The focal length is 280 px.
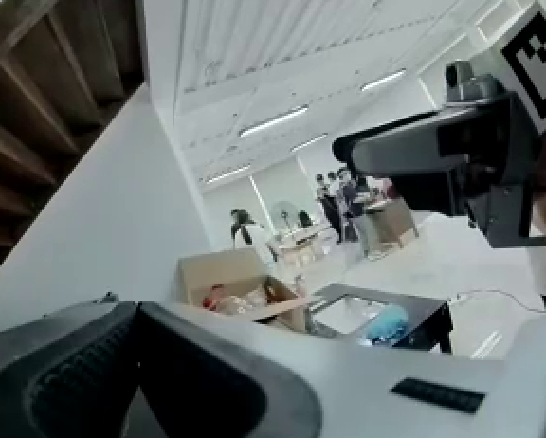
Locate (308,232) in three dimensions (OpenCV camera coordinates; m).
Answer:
(0.682, 0.259, 6.029)

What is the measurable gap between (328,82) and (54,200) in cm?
412.4

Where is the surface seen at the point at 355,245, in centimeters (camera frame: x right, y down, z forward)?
(150.2, 48.8, 569.2)

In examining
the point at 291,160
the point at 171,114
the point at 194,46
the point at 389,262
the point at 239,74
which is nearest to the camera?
the point at 194,46

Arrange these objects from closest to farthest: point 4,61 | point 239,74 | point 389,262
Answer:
point 4,61 < point 239,74 < point 389,262

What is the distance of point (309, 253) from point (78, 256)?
193.06 inches

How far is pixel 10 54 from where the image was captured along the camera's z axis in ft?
2.149

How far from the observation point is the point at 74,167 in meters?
1.597

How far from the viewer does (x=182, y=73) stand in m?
1.840

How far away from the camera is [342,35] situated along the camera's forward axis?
311.1 centimetres

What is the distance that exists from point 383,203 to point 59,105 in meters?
5.031

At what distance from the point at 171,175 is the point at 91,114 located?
725 millimetres

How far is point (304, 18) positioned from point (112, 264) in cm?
263.5

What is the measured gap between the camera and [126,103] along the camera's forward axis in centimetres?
179.0

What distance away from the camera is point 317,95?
183.17 inches

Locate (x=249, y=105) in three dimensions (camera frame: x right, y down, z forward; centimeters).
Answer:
(-23.5, -145.5, 362.4)

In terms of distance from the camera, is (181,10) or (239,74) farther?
(239,74)

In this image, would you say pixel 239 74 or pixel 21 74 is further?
pixel 239 74

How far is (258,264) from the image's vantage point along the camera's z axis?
80.72 inches

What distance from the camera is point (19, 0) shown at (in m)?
0.533

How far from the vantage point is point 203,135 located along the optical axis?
3.932 metres

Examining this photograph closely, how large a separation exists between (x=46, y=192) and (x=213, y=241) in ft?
4.109
